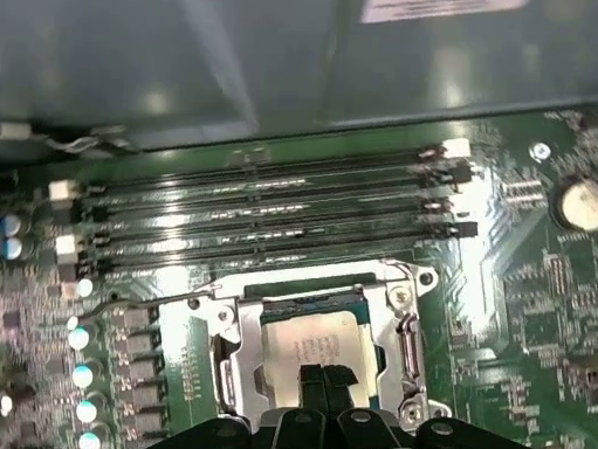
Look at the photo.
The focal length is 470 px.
**Question:** Report the depth value at the grey case wall at (274, 40).
**Answer:** 92 millimeters.

**Question:** Distance of the surface at (115, 137) from the lens?
**Answer:** 174 millimeters.

**Question:** is the surface at (150, 343) further away than 90 millimeters from cam
**Answer:** Yes.

**Question:** What distance separates the cpu cover at (410, 338) from the camera?
**Answer:** 184 millimeters.

**Question:** What is the true 3D distance from the grey case wall at (274, 40) to the surface at (150, 343)?
**Answer:** 133 millimeters.

**Question:** Which is the far one, the surface at (268, 1) or the surface at (558, 385)?
**Answer:** The surface at (558, 385).

**Question:** Could you estimate how far the surface at (138, 25) is from the camera?
**Answer:** 82 millimeters.

